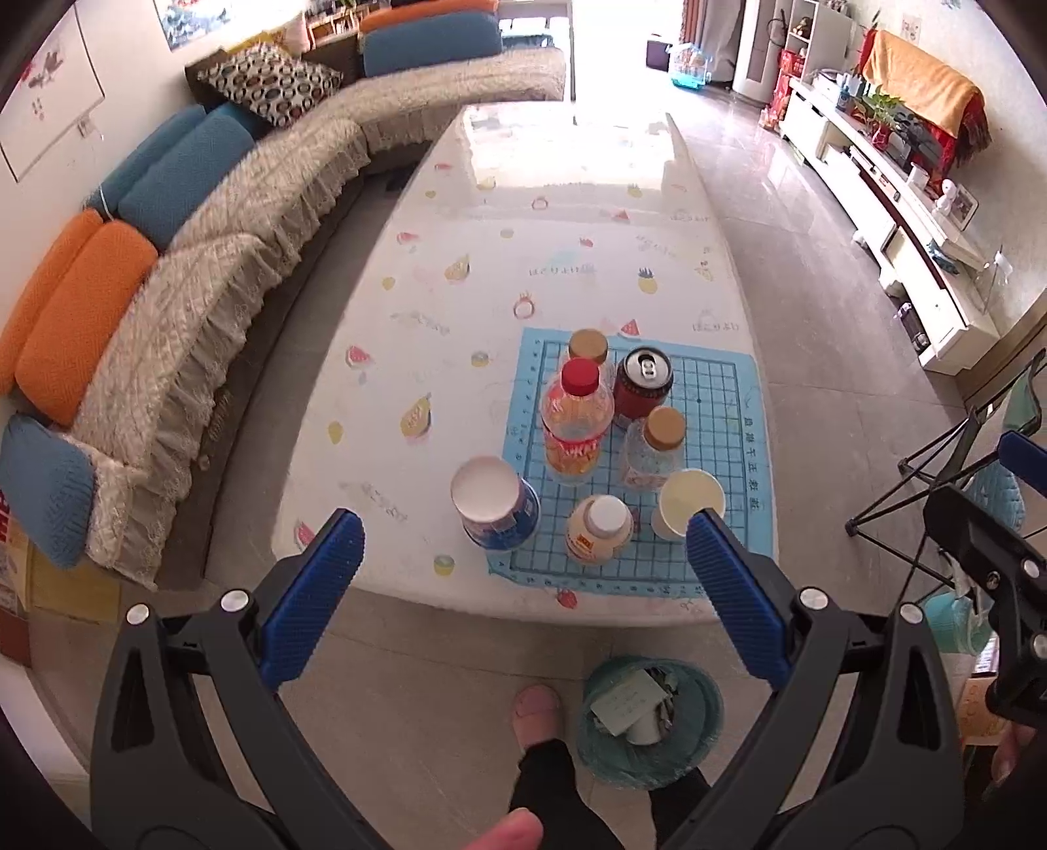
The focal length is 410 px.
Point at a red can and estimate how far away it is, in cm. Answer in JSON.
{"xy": [645, 390], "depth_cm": 41.3}
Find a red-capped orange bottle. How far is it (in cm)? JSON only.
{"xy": [576, 425], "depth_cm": 34.2}
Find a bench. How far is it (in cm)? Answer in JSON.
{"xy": [576, 216], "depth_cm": 71.8}
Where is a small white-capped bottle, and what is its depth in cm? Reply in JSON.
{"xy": [599, 530], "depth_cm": 32.0}
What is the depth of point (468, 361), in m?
0.577
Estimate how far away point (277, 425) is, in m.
1.068
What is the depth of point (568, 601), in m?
0.422
